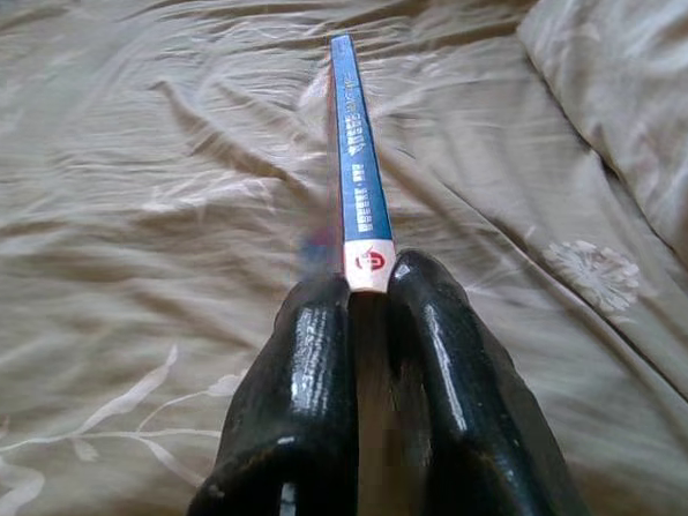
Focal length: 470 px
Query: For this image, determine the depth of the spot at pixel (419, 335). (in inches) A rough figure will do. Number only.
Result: 3
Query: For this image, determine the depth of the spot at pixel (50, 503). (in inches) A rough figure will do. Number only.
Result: 10
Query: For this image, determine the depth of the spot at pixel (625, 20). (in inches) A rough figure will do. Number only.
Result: 15
